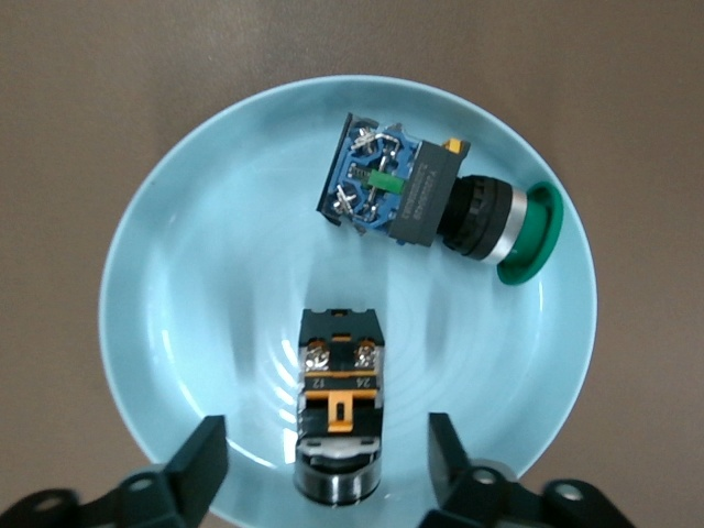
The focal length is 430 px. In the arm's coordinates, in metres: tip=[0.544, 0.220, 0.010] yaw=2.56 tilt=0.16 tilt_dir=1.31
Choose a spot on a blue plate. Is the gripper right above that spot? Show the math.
Blue plate: pixel (223, 250)
Where the gripper would land: (328, 429)
Error right in the picture ≈ -0.038 m
Error up in the picture ≈ 0.068 m
Picture right, in the arm's axes = (cos(yaw), sin(yaw)) = (cos(2.56), sin(2.56)) = (-0.836, 0.549)
Picture up, in the arm's axes = (-sin(yaw), cos(yaw)) = (-0.549, -0.836)
Move = error right × picture right + error up × picture up = -0.038 × (-0.836, 0.549) + 0.068 × (-0.549, -0.836) = (-0.006, -0.078) m
New position = tip + move = (0.544, 0.220) + (-0.006, -0.078) = (0.538, 0.142) m
Distance to move = √((-0.006)² + (-0.078)²) = 0.078 m
Lined up (within 0.02 m)? 0.078 ≥ 0.02, so no
